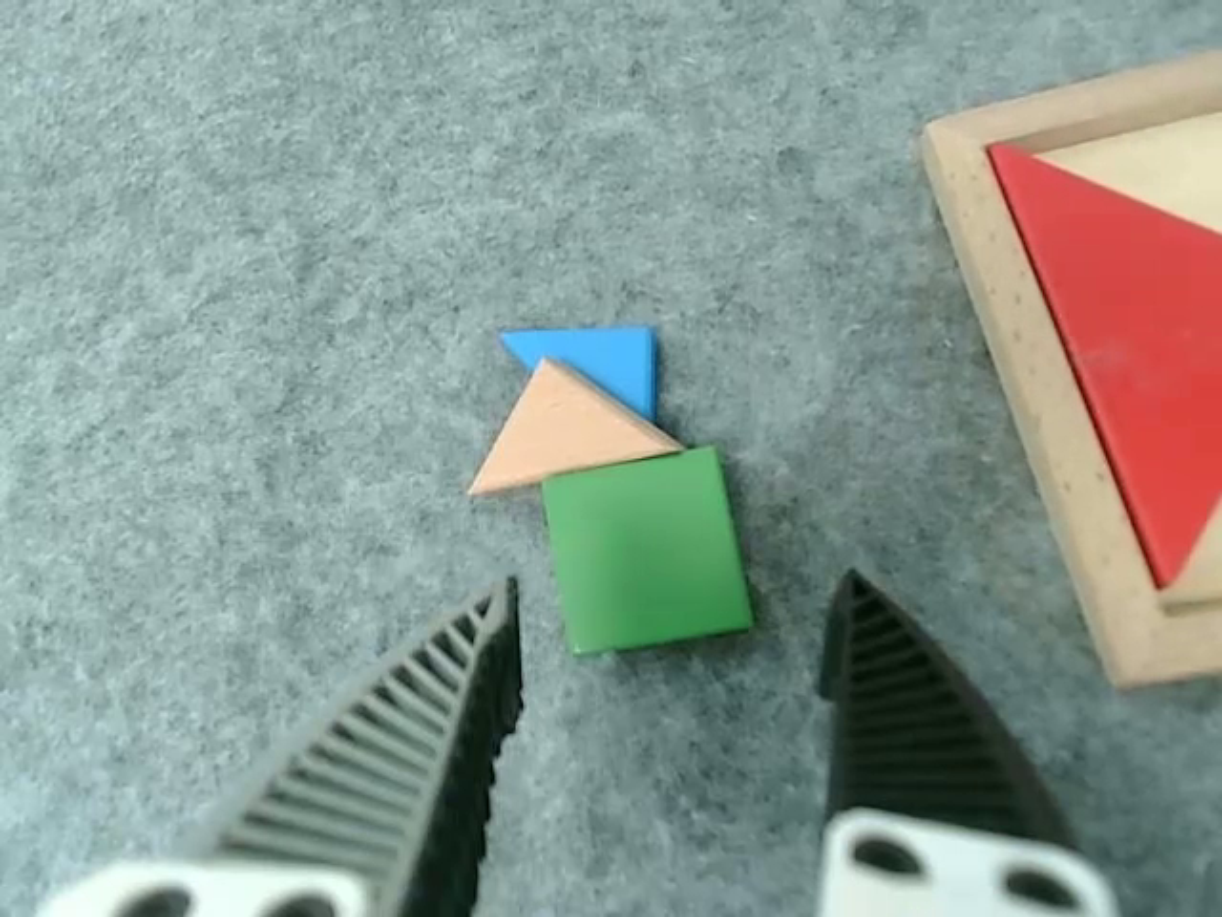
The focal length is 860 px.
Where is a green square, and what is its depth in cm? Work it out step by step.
Position in the image: (642, 530)
Opposite edges: (628, 464), (662, 640)
Span in pixels = sqrt((662 - 628)**2 + (640 - 464)**2) = 179 px
Physical span ~ 3.1 cm
Distance from the camera = focal length * physical span / span in pixels = 860 * 3.1 / 179 = 14.9 cm
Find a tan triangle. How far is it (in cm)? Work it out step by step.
Position in the image: (562, 428)
Opposite edges: (551, 362), (575, 468)
Span in pixels = sqrt((575 - 551)**2 + (468 - 362)**2) = 109 px
Physical span ~ 2.0 cm
Distance from the camera = focal length * physical span / span in pixels = 860 * 2.0 / 109 = 15.8 cm
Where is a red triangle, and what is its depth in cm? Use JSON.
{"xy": [1131, 272], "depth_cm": 15.4}
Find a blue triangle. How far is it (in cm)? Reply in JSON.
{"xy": [613, 358], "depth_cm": 16.6}
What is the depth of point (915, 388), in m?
0.159
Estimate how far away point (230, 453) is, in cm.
18.6
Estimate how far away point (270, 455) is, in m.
0.184
